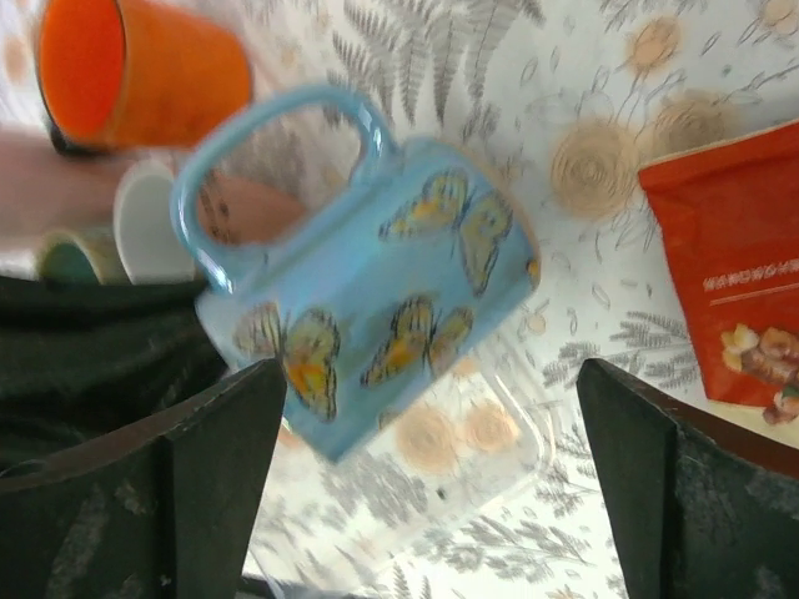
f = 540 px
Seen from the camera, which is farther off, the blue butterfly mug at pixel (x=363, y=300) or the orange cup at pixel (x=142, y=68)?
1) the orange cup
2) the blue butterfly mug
1)
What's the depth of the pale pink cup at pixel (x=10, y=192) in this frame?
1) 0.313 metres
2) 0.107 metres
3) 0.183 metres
1)
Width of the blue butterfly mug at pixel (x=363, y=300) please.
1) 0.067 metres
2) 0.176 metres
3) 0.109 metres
3)
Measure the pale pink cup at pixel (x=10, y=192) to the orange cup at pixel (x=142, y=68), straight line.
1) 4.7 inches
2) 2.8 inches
1)
